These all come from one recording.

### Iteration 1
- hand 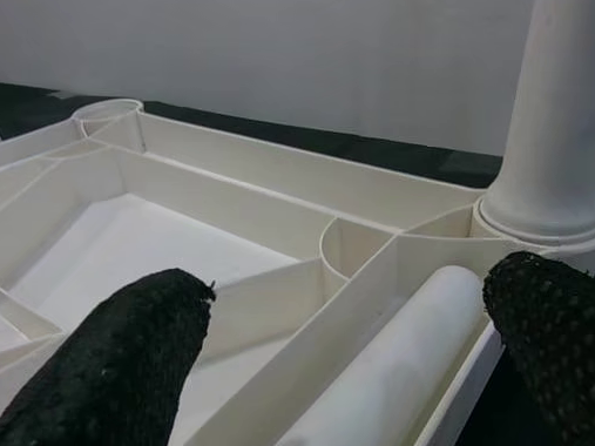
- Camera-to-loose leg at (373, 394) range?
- about 13.4 centimeters
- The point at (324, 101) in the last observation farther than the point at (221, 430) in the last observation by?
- about 28.0 centimeters

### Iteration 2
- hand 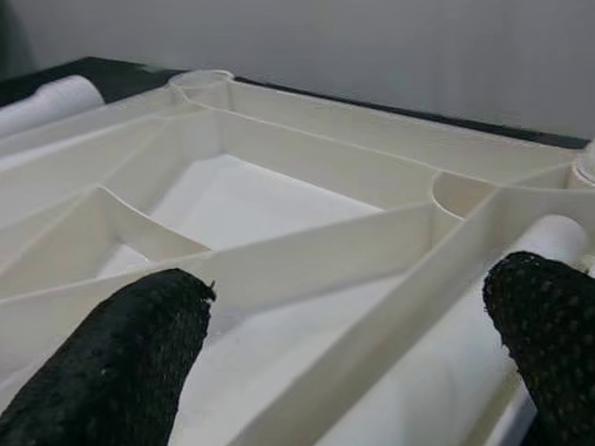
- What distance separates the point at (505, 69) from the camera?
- about 38.1 centimeters
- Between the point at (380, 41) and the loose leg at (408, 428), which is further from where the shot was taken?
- the point at (380, 41)
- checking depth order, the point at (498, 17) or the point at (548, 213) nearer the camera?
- the point at (548, 213)
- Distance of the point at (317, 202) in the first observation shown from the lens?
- about 27.2 centimeters
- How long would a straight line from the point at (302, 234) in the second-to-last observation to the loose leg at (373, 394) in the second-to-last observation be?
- about 11.5 centimeters

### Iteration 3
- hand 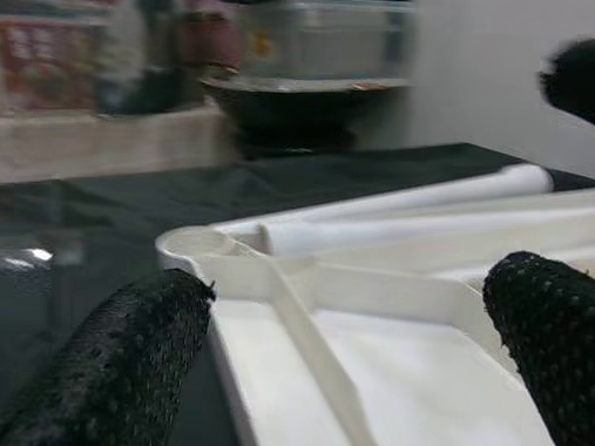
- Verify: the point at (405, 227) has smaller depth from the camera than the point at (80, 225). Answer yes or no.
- yes
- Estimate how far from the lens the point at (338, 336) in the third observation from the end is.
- about 17.9 centimeters

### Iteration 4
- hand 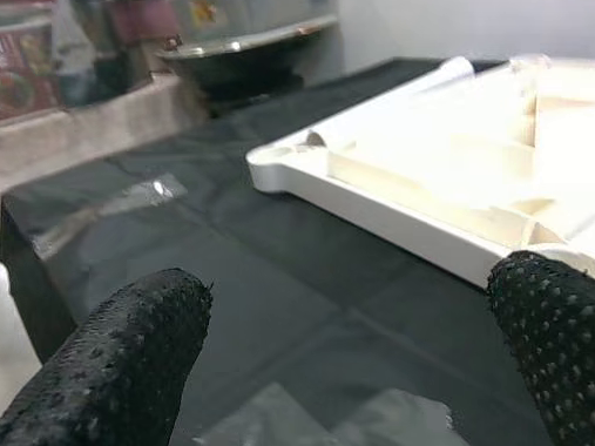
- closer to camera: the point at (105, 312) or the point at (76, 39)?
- the point at (105, 312)
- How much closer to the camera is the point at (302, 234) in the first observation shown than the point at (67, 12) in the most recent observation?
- 84.2 centimeters
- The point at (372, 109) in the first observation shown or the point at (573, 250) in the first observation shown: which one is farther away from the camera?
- the point at (372, 109) in the first observation shown
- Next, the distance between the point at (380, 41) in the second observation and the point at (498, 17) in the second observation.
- about 10.3 centimeters
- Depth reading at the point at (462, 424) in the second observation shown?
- about 12.4 centimeters
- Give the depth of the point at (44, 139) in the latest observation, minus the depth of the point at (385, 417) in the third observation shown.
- 85.9 centimeters
